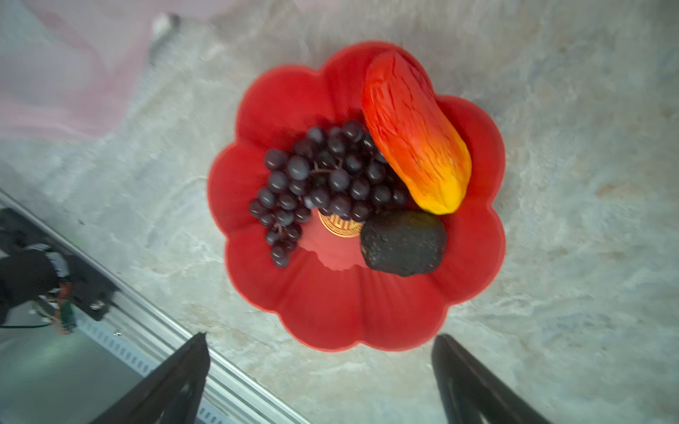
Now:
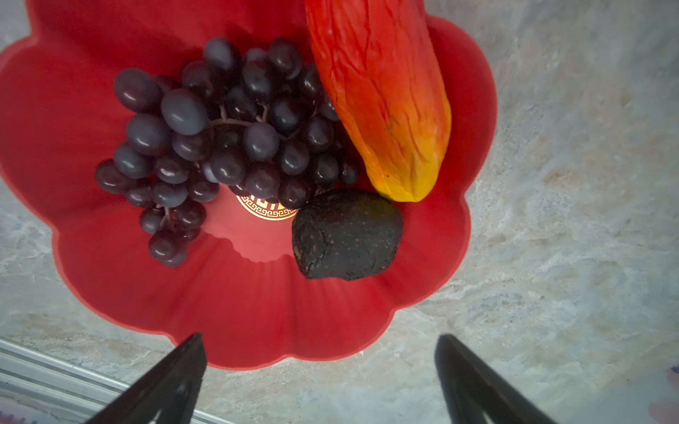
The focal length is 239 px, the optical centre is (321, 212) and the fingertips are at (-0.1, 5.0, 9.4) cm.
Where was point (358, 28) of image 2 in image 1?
[389, 113]
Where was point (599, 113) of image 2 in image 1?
[640, 128]
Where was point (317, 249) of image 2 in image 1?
[377, 245]
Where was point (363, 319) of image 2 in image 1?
[421, 315]
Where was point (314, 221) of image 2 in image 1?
[374, 227]
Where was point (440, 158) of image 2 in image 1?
[462, 180]
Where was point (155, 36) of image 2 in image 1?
[281, 130]
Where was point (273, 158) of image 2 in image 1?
[346, 190]
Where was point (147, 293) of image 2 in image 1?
[265, 284]
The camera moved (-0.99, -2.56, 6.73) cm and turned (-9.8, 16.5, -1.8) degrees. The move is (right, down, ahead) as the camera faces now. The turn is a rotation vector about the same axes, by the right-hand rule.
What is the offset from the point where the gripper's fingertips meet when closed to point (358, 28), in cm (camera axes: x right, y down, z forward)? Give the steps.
Same point in image 1: (389, 113)
Lens distortion: small
Without the rotation = (389, 113) rotated by (9.8, -16.5, 1.8) degrees = (325, 68)
Disparity in y = 68 - 28 = 40 px
Pixels from centre = 68 - 212 = -144 px
Depth = (focal length * move down - pixels from centre * move ahead) / disparity = (239 * (-2.56) - (-144) * 6.73) / 40 = (-611.84 - (-969.12)) / 40 = 357.28 / 40 = 8.9 cm
Right of the camera: about 1.4 cm
Down from the camera: about -6.5 cm
Offset = (right, down, depth) - fingertips = (1.4, -6.5, 8.9) - (-0.1, 5.0, 9.4) = (1.5, -11.5, -0.5) cm
Would the fingertips close on that exact spot? no
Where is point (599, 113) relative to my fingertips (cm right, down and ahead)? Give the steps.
Same point in image 1: (640, 128)
Lens distortion: small
Without the rotation = (640, 128) rotated by (9.8, -16.5, 1.8) degrees = (513, 116)
Disparity in x = 513 - 599 = -86 px
Pixels from centre = 513 - 321 = 192 px
Depth = (focal length * move right - pixels from centre * move ahead) / disparity = (239 * (-0.99) - 192 * 6.73) / (-86) = (-236.61 - 1292.16) / (-86) = -1528.77 / (-86) = 17.8 cm
Right of the camera: about 20.8 cm
Down from the camera: about -6.9 cm
Offset = (right, down, depth) - fingertips = (20.8, -6.9, 17.8) - (-0.1, 5.0, 9.4) = (20.9, -11.9, 8.4) cm
Would the fingertips close on that exact spot? no
